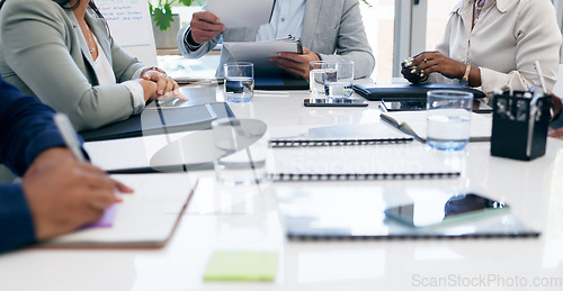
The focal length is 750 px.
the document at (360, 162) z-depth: 111.5 centimetres
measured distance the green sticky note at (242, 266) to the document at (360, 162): 36.1 centimetres
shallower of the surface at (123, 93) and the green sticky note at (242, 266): the green sticky note at (242, 266)
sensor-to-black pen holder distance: 113.2 centimetres
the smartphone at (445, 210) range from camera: 92.1 centimetres
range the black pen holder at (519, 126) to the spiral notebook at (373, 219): 35.8 centimetres
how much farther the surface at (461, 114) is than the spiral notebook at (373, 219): 33.4 centimetres
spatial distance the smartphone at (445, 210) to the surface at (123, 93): 77.8 centimetres
